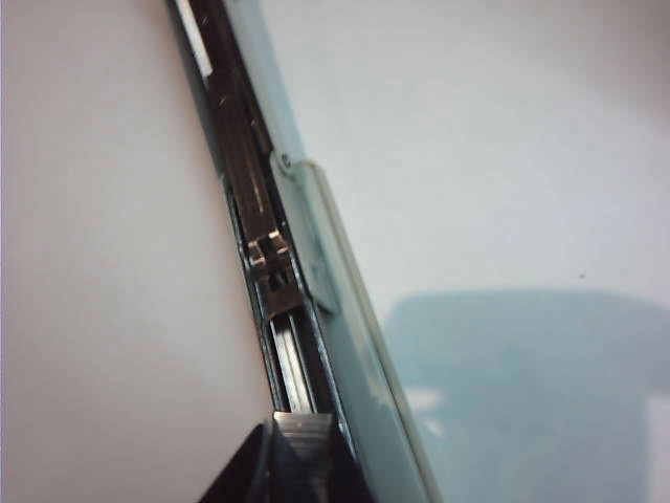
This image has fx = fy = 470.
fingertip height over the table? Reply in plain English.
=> To bring its tips level with the table, the hand must descend 4.7 cm.
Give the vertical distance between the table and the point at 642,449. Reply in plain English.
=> Relative to the table, the height of the point at 642,449 is 0.0 cm.
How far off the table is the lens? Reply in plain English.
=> The camera is 14.3 cm above the table.
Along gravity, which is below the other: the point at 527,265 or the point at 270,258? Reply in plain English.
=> The one that's lower is the point at 527,265.
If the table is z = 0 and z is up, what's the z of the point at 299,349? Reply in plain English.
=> Measured up from the table, the point at 299,349 is at 2.7 cm.
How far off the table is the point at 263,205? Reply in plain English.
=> Relative to the table, the height of the point at 263,205 is 2.6 cm.
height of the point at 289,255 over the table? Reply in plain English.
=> Relative to the table, the height of the point at 289,255 is 2.6 cm.
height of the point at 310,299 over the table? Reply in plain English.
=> Measured up from the table, the point at 310,299 is at 2.6 cm.
